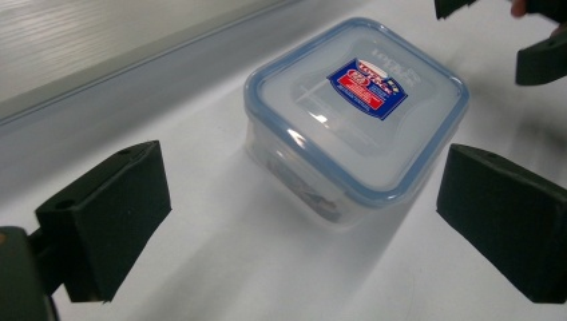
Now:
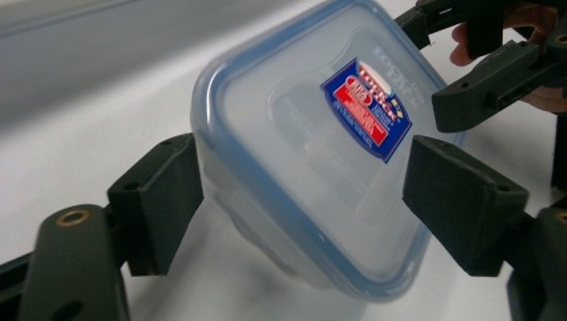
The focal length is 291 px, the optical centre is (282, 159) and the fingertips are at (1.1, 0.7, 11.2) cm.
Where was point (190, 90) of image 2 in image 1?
[242, 90]
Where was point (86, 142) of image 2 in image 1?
[179, 130]
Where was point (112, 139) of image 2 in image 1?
[196, 127]
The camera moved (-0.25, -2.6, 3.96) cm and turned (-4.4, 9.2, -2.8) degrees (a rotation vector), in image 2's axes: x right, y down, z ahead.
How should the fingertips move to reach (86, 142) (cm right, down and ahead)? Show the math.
In image 1: (179, 130)
Lens distortion: small
With the camera's turn undone = (179, 130) rotated by (4.4, -9.2, 2.8) degrees = (123, 97)
Disparity in y = 97 - 142 = -45 px
Pixels from centre = 97 - 159 = -62 px
Depth = (focal length * move down - pixels from centre * move ahead) / disparity = (291 * (-2.6) - (-62) * 3.96) / (-45) = (-756.6 - (-245.52)) / (-45) = -511.08 / (-45) = 11.4 cm
Right of the camera = (x - centre x) * depth / focal length = (86 - 282) * 11.4 / 291 = -7.7 cm
Down from the camera = (y - centre y) * depth / focal length = (142 - 159) * 11.4 / 291 = -0.7 cm
From the fingertips = (right, down, depth) - fingertips = (-7.7, -0.7, 11.4) - (1.1, 0.7, 11.2) = (-8.8, -1.4, 0.2) cm
Would closing now pinch that exact spot? no
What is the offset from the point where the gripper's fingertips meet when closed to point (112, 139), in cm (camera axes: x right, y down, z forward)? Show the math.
In image 1: (196, 127)
Lens distortion: small
With the camera's turn undone = (196, 127) rotated by (4.4, -9.2, 2.8) degrees = (143, 96)
Disparity in y = 96 - 139 = -43 px
Pixels from centre = 96 - 159 = -63 px
Depth = (focal length * move down - pixels from centre * move ahead) / disparity = (291 * (-2.6) - (-63) * 3.96) / (-43) = (-756.6 - (-249.48)) / (-43) = -507.12 / (-43) = 11.8 cm
Right of the camera = (x - centre x) * depth / focal length = (112 - 282) * 11.8 / 291 = -6.9 cm
Down from the camera = (y - centre y) * depth / focal length = (139 - 159) * 11.8 / 291 = -0.8 cm
From the fingertips = (right, down, depth) - fingertips = (-6.9, -0.8, 11.8) - (1.1, 0.7, 11.2) = (-8.0, -1.5, 0.6) cm
Would closing now pinch that exact spot? no
